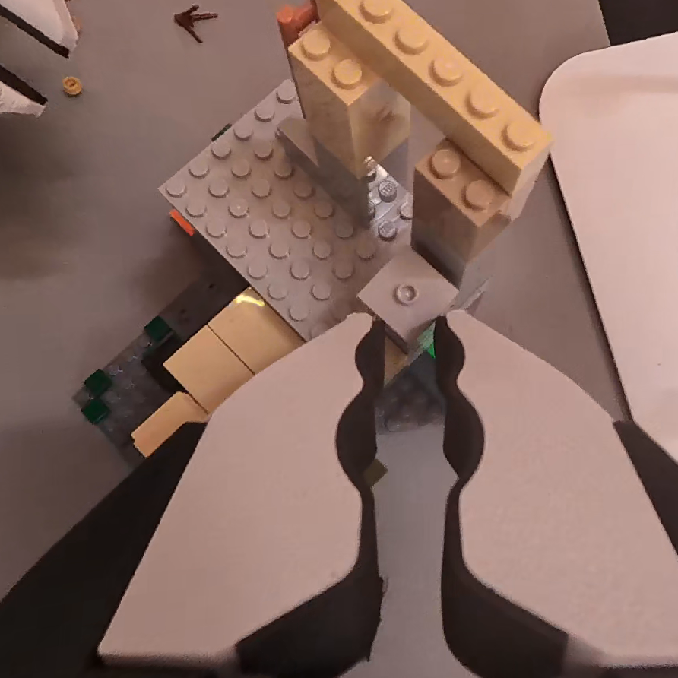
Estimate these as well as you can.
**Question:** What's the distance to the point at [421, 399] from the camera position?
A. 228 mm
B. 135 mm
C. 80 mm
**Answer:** A

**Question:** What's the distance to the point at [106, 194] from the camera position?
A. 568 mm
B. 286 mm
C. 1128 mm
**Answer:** B

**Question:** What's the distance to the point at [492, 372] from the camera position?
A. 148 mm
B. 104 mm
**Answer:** B

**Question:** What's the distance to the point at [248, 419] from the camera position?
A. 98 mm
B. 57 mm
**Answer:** A

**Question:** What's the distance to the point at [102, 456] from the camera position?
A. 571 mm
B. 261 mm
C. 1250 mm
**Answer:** B

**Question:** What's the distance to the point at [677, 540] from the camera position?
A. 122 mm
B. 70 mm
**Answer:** B

